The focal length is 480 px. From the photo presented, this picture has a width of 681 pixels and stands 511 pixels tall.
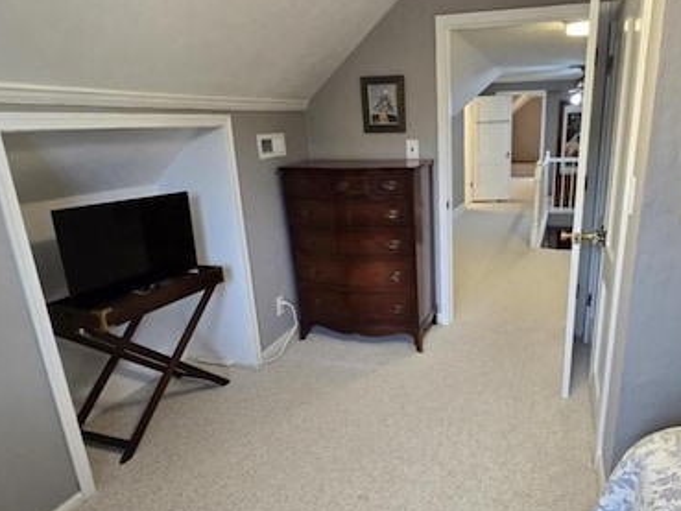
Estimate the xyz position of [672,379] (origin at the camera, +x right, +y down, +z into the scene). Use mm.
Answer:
(1055, 393, 1344)

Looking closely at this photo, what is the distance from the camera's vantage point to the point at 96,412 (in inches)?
106

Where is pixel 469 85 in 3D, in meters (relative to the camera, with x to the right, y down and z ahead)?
(1.28, -1.63, 4.62)

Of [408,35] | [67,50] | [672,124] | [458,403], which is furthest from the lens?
[408,35]

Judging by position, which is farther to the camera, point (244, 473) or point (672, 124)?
point (244, 473)

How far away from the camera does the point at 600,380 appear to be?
6.32ft

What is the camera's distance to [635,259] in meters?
1.31

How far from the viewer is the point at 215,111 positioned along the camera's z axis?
2646 millimetres

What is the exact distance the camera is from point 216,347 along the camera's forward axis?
123 inches

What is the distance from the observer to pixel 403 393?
8.30 ft

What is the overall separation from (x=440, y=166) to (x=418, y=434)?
1.71 metres

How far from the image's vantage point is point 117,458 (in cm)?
231

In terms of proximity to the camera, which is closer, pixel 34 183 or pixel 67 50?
pixel 67 50

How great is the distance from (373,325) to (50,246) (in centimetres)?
166

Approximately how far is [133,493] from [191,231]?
123 cm

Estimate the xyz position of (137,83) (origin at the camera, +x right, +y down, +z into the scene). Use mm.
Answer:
(-767, -672, 2173)

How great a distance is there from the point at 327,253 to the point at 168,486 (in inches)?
58.0

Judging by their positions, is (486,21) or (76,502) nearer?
(76,502)

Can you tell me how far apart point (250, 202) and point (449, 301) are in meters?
1.46

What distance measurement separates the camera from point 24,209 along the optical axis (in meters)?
2.42

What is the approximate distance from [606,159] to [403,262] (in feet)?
4.21

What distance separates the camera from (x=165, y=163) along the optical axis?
9.33 feet

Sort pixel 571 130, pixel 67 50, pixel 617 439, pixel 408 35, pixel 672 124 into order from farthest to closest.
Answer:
pixel 571 130
pixel 408 35
pixel 67 50
pixel 617 439
pixel 672 124
